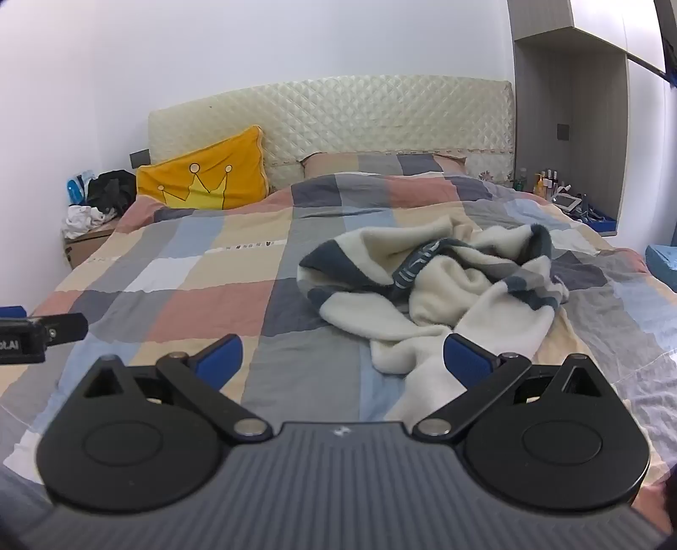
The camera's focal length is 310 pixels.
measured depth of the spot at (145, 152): 137 centimetres
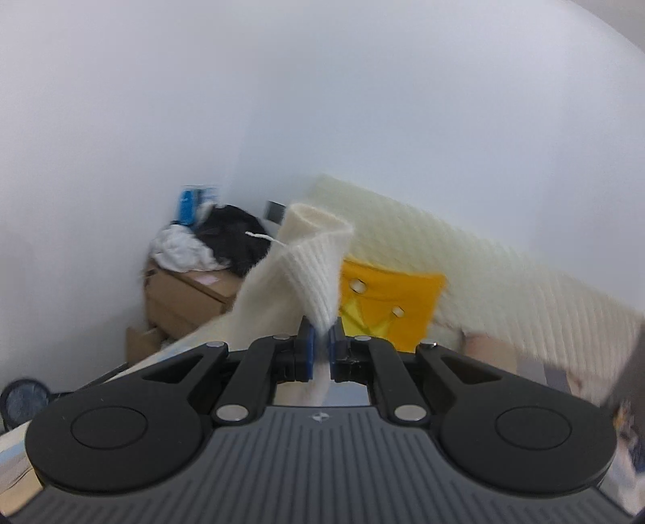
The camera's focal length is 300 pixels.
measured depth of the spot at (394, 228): 112 centimetres
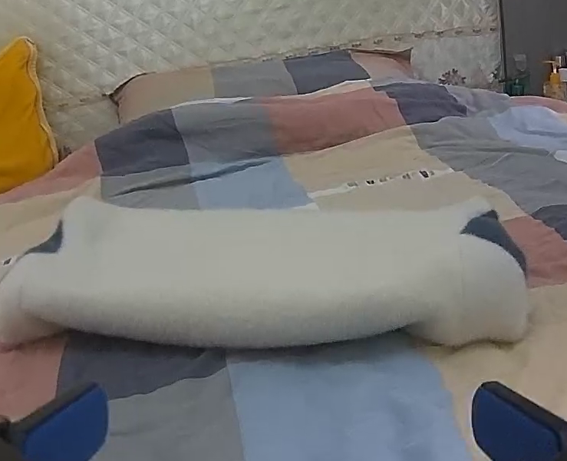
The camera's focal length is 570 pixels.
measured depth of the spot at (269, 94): 117 centimetres
